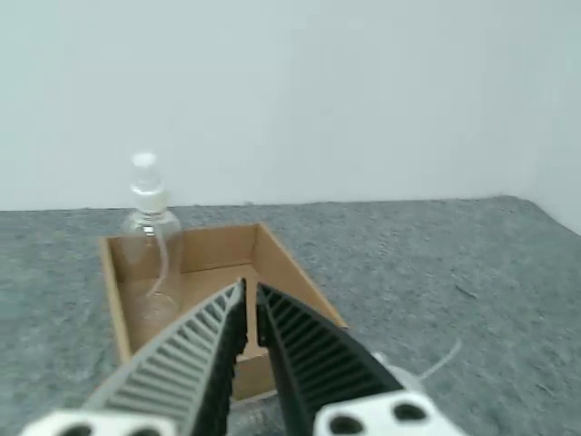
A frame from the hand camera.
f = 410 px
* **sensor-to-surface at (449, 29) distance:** 58.3 cm
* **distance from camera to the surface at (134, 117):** 51.6 cm
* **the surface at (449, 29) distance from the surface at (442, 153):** 20.6 cm
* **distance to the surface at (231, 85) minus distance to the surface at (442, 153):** -17.9 cm
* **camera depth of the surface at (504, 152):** 75.4 cm
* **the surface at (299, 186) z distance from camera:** 65.9 cm
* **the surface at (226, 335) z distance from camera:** 10.3 cm
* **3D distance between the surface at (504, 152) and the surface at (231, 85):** 52.1 cm
